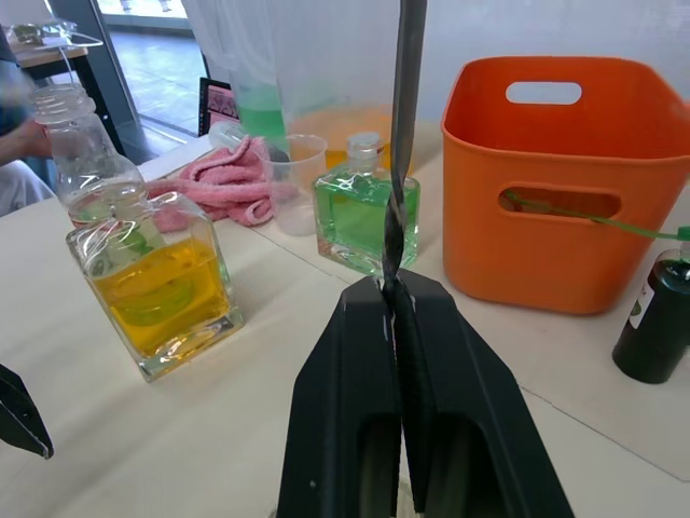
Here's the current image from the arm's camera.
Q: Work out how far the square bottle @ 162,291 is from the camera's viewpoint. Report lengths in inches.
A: roughly 11.8 inches
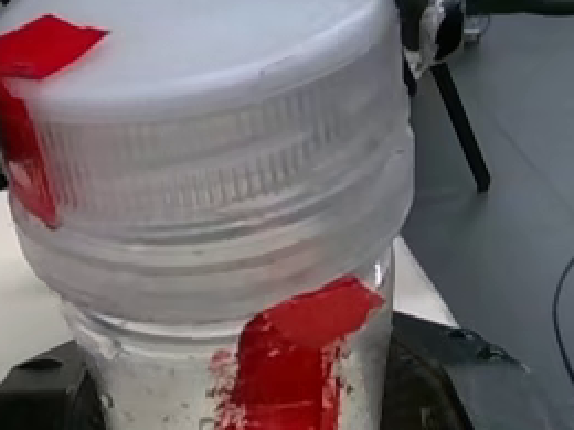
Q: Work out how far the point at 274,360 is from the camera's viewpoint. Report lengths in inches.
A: roughly 2.9 inches
